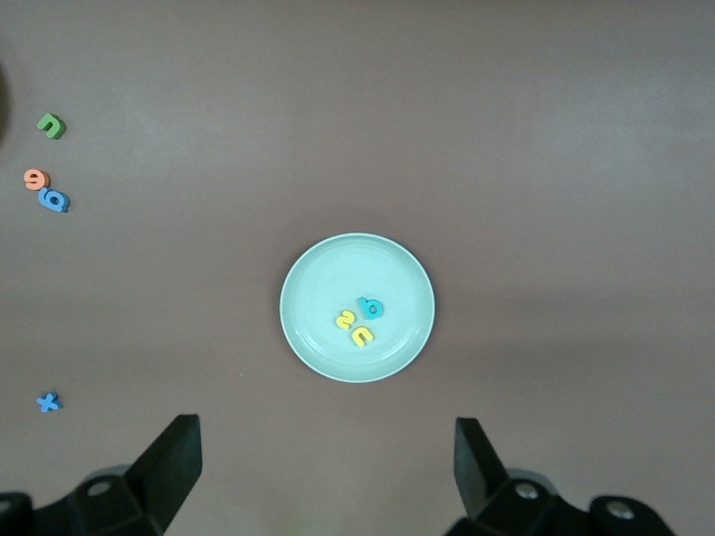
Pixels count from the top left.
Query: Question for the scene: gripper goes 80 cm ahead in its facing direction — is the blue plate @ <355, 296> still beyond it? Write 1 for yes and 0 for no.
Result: 0
